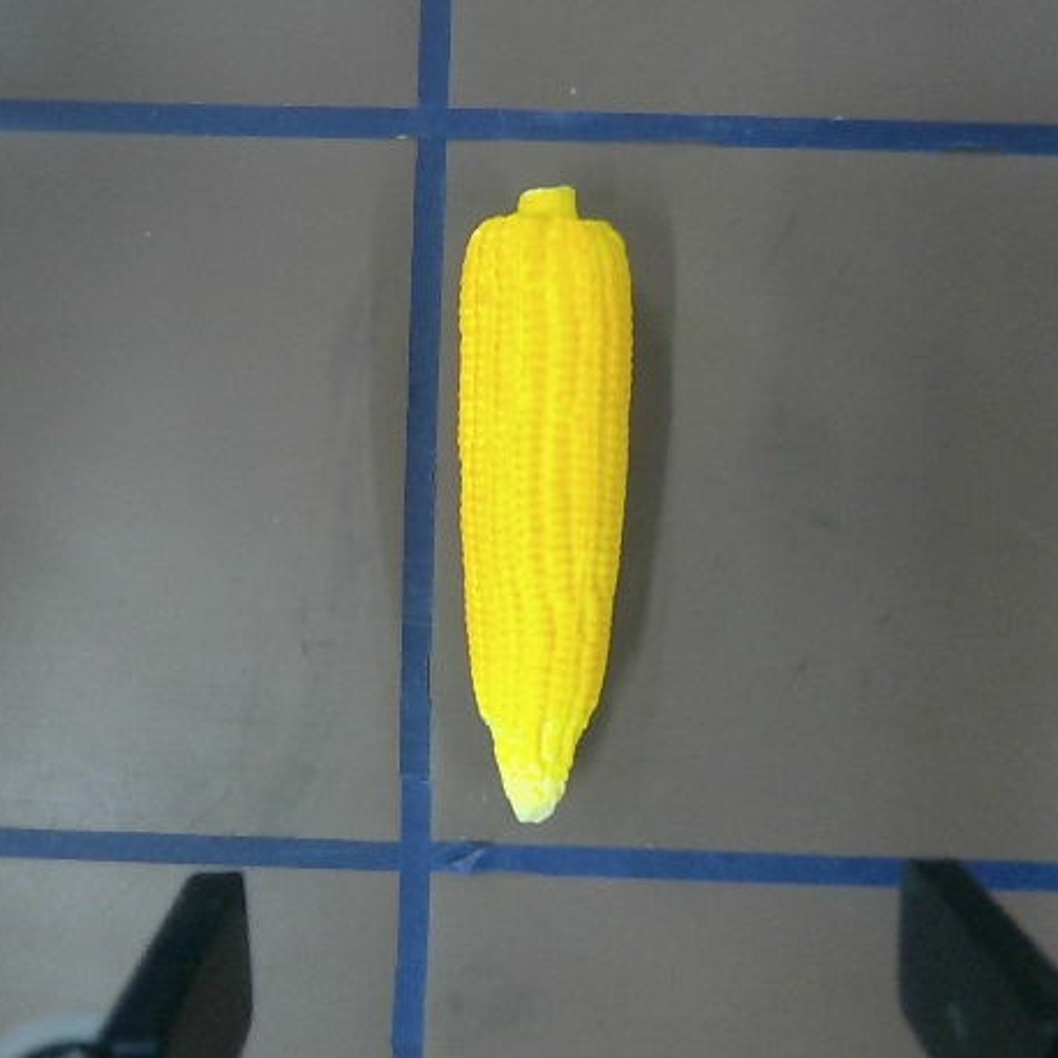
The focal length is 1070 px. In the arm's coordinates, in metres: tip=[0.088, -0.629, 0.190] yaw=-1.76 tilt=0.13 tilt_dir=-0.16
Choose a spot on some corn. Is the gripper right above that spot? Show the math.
Corn: pixel (546, 282)
Going straight down, the gripper lands at: (536, 721)
Offset right in the picture ≈ 0.005 m
Offset up in the picture ≈ 0.124 m
Picture right, in the arm's axes = (cos(yaw), sin(yaw)) = (cos(-1.76), sin(-1.76)) = (-0.188, -0.982)
Picture up, in the arm's axes = (-sin(yaw), cos(yaw)) = (0.982, -0.188)
Move = offset right · picture right + offset up · picture up = 0.005 · (-0.188, -0.982) + 0.124 · (0.982, -0.188) = (0.121, -0.028) m
Goal = tip + move = (0.088, -0.629) + (0.121, -0.028) = (0.209, -0.657) m
Length of the move = √(0.121² + (-0.028)²) = 0.124 m
Lined up (within 0.02 m)? 0.124 ≥ 0.02, so no
